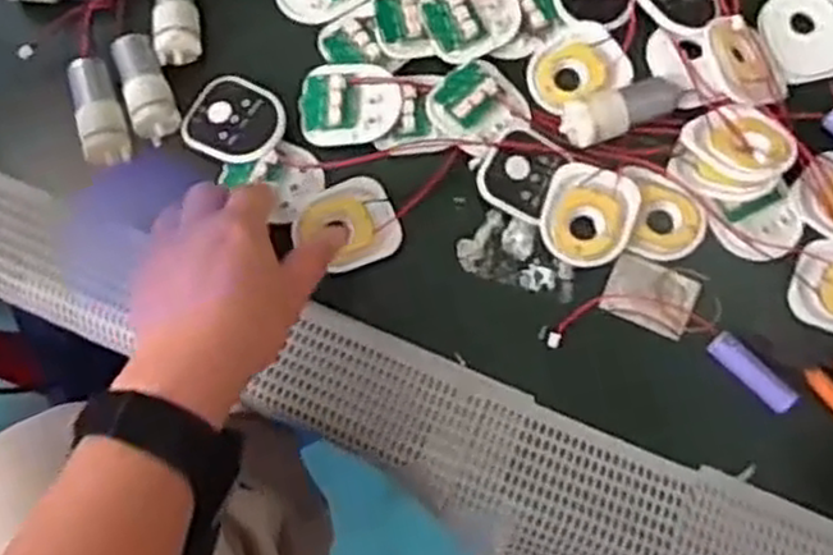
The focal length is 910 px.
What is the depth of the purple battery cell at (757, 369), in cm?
47.7
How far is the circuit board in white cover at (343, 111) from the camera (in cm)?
52.9
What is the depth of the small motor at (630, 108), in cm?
51.8
